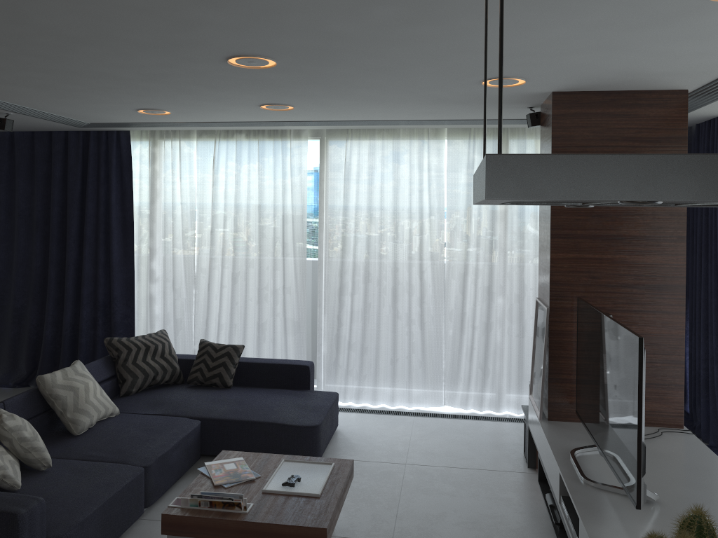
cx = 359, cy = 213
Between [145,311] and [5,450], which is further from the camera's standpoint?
[145,311]

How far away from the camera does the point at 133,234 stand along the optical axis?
6036 mm

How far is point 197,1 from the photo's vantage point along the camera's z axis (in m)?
2.28

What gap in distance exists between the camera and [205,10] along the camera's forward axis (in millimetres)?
2385

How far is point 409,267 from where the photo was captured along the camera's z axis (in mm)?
5649

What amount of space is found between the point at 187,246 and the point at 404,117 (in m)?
2.55

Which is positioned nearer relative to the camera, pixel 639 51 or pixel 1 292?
pixel 639 51

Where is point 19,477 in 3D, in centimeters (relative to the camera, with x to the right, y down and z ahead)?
(-177, 137, 322)

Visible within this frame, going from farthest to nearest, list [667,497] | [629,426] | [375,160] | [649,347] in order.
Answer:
[375,160] > [649,347] > [667,497] > [629,426]

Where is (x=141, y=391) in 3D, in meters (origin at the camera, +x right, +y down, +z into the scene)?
(-1.76, 1.44, 5.01)

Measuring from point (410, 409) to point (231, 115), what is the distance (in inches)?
120

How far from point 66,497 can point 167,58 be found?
7.48 feet

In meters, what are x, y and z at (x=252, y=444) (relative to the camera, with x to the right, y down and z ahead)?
(-0.76, 1.63, 4.38)

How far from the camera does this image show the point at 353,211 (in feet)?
18.9

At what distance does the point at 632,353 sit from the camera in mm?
2601

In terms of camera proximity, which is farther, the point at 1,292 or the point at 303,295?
the point at 1,292

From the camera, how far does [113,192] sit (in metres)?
6.03

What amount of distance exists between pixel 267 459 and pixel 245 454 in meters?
0.15

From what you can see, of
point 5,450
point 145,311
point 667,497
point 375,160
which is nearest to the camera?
point 667,497

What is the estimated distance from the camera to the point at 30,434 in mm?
3462

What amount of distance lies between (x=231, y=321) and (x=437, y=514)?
2.92 metres

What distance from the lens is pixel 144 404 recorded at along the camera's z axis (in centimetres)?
466

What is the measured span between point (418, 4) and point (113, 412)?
357 cm
